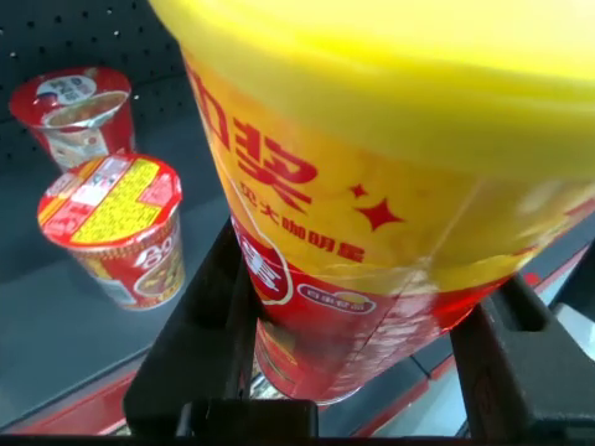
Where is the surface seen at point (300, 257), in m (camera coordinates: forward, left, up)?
(0.063, -0.001, -0.005)

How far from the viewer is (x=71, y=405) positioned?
299 mm

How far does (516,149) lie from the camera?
0.038 meters

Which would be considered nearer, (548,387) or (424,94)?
(424,94)

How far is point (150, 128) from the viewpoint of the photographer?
0.500m

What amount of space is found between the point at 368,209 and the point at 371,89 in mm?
17

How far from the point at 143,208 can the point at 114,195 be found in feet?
0.084

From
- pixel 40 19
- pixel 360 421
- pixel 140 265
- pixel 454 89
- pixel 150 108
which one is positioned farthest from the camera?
pixel 360 421

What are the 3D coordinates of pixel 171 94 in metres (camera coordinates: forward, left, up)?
(0.499, 0.152, 0.155)

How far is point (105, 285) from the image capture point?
0.302m

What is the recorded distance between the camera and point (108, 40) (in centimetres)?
42.6

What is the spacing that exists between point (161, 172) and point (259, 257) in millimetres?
250

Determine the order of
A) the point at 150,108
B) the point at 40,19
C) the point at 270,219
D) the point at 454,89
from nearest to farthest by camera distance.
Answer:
1. the point at 454,89
2. the point at 270,219
3. the point at 40,19
4. the point at 150,108

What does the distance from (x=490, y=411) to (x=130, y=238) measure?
0.232 m

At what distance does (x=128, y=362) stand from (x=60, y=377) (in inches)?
1.84

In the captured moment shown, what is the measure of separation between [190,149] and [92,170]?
188 millimetres

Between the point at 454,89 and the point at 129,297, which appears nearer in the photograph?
the point at 454,89

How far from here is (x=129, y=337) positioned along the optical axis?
32.3 cm

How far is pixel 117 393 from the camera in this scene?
0.315 meters

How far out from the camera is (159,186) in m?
0.290

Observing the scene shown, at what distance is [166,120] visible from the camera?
1.681 ft

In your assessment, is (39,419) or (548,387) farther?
(39,419)

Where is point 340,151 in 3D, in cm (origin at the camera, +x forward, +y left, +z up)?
(4.3, -0.5, 0.7)
